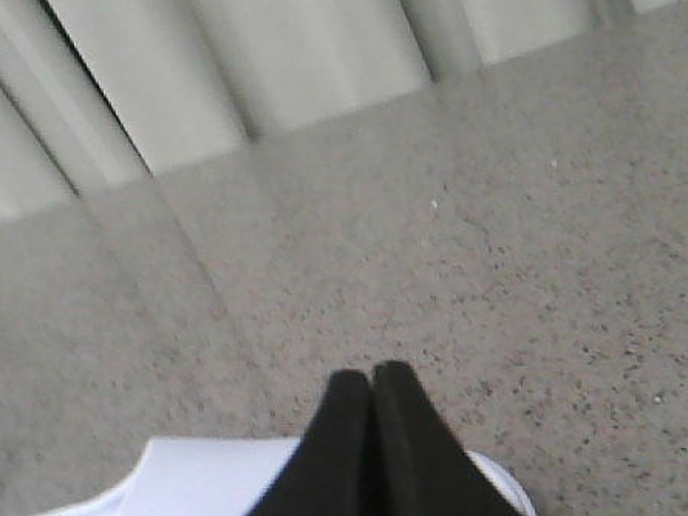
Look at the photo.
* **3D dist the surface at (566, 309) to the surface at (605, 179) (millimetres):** 105
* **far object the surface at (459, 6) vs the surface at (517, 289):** surface at (459, 6)
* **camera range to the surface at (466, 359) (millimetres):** 325
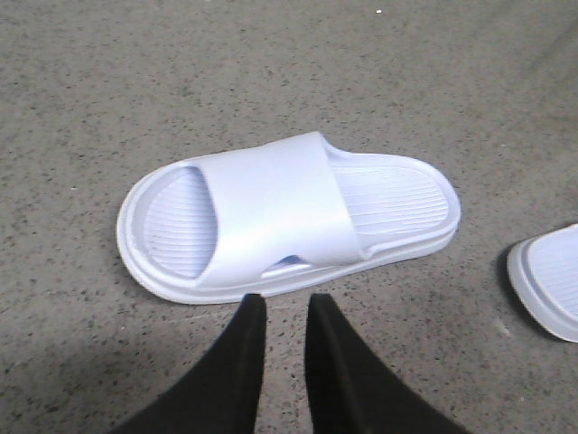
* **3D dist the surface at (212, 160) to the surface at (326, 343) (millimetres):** 198
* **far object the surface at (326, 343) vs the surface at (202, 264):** surface at (202, 264)
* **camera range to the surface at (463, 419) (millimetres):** 275
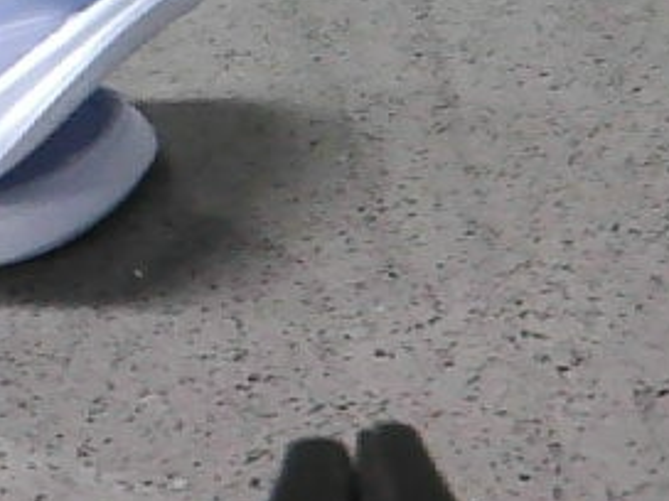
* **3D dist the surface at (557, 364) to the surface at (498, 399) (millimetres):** 15
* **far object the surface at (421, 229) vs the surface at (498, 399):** surface at (421, 229)
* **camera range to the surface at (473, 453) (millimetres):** 254
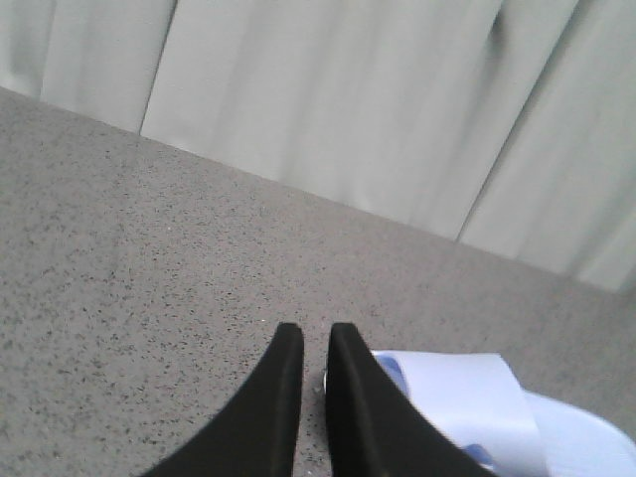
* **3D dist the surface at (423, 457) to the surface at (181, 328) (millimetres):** 301
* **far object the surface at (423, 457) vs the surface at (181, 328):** surface at (181, 328)
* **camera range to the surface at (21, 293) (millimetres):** 319
